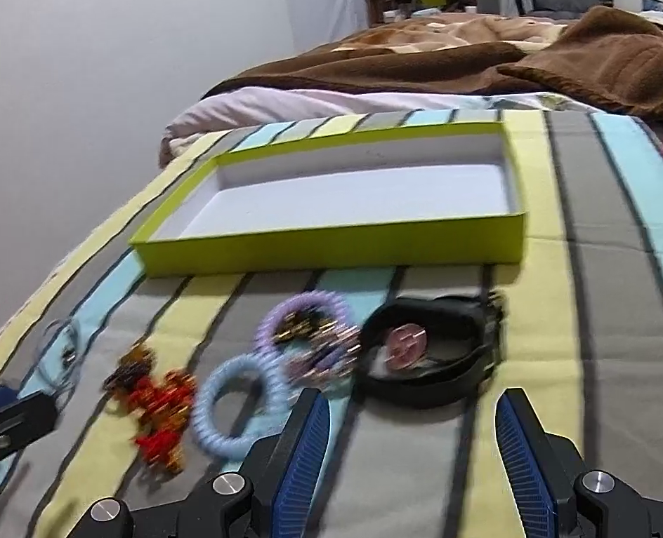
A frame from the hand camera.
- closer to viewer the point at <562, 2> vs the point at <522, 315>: point at <522, 315>
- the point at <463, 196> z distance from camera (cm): 30
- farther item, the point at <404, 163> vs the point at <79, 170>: point at <79, 170>
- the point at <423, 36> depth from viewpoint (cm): 101
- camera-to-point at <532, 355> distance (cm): 18
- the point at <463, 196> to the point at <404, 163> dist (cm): 8
